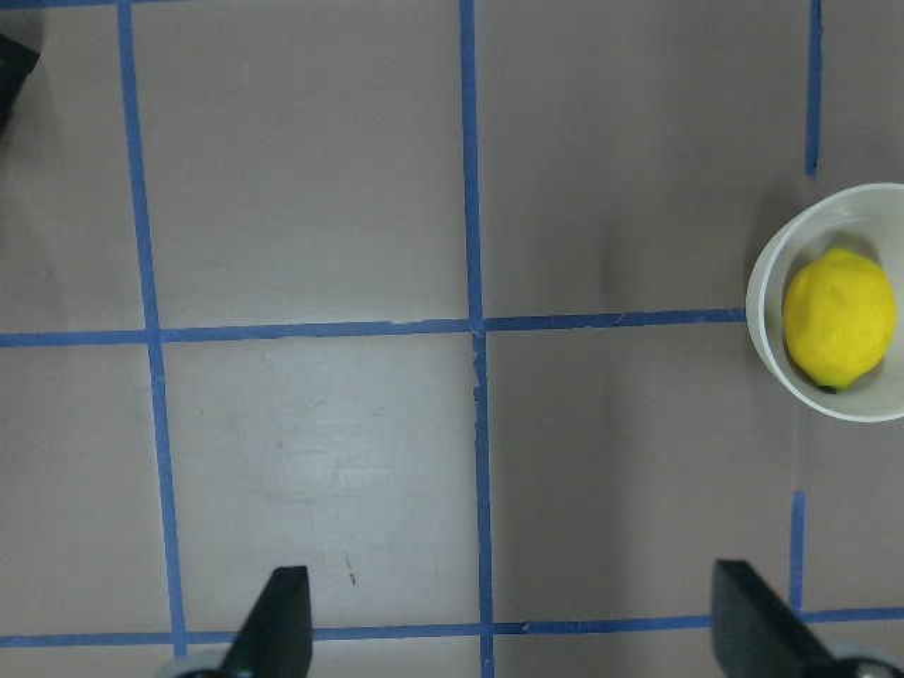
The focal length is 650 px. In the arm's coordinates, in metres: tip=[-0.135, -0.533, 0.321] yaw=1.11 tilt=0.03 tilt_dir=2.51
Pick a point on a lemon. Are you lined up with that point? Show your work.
Lemon: pixel (839, 318)
Where the gripper would land: (473, 383)
Offset right in the picture ≈ 0.236 m
Offset up in the picture ≈ 0.046 m
Picture right, in the arm's axes = (cos(yaw), sin(yaw)) = (cos(1.11), sin(1.11)) = (0.445, 0.896)
Picture up, in the arm's axes = (-sin(yaw), cos(yaw)) = (-0.896, 0.445)
Move = offset right × picture right + offset up × picture up = 0.236 × (0.445, 0.896) + 0.046 × (-0.896, 0.445) = (0.064, 0.232) m
New position = tip + move = (-0.135, -0.533) + (0.064, 0.232) = (-0.071, -0.301) m
Length of the move = √(0.064² + 0.232²) = 0.241 m
Lined up (within 0.02 m)? 0.241 ≥ 0.02, so no
